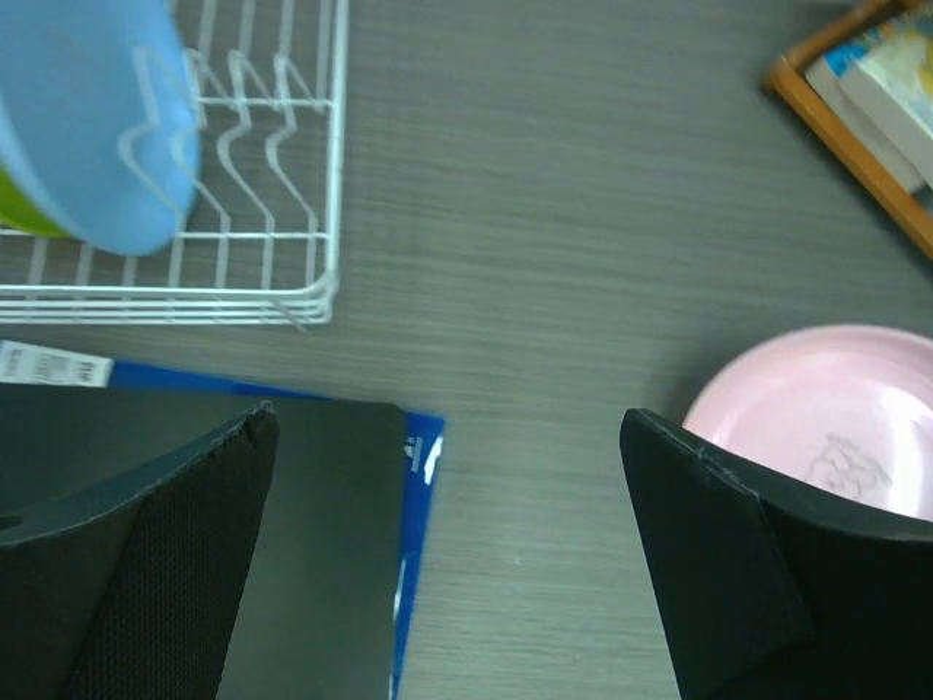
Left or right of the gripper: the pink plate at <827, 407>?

The pink plate at <827, 407>? right.

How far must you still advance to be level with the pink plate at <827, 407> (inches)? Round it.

The pink plate at <827, 407>: 6 inches.

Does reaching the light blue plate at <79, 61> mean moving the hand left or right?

That's left.

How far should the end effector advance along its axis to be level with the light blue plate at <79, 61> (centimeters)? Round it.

25 centimeters forward.

